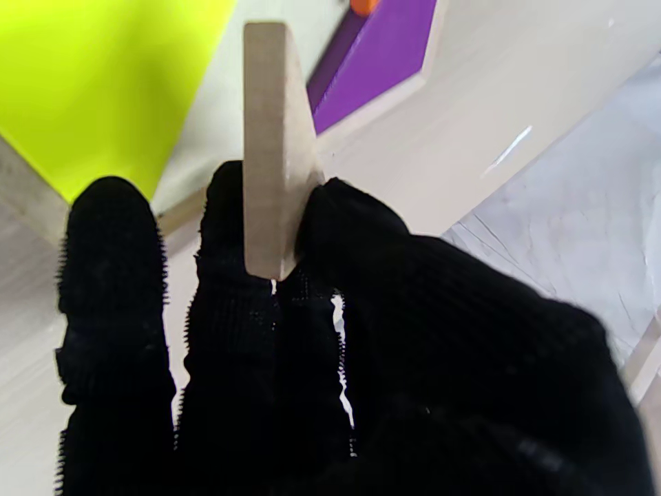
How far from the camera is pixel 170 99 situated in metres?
0.090

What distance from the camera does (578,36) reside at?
31.6 cm

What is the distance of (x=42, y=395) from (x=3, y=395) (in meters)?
0.018

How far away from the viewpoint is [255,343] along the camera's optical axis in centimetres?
9.5

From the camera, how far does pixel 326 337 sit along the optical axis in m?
0.114

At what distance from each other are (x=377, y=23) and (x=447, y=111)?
13.1 centimetres

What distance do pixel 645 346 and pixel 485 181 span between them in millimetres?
330

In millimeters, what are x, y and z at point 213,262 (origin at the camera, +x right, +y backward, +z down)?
(-29, -92, 4)

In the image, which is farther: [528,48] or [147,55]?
[528,48]

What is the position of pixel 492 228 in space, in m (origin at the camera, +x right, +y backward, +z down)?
(0.255, -0.614, -0.031)

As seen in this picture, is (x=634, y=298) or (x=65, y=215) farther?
(x=634, y=298)

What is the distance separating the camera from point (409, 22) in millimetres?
134

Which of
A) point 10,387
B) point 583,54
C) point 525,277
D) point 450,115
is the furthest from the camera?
point 525,277

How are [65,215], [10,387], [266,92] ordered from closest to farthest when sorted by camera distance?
[266,92] < [65,215] < [10,387]

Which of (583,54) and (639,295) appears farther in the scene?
(639,295)

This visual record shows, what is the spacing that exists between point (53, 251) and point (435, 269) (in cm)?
11.3

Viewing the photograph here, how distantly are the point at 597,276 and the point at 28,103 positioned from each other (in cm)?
69.3

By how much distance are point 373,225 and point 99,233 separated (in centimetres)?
4.9

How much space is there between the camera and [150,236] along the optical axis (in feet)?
0.223

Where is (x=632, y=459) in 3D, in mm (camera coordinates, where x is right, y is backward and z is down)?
(35, -45, 25)

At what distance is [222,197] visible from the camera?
3.54 inches

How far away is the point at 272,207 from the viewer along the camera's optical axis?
77 mm

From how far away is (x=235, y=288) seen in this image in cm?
9.4
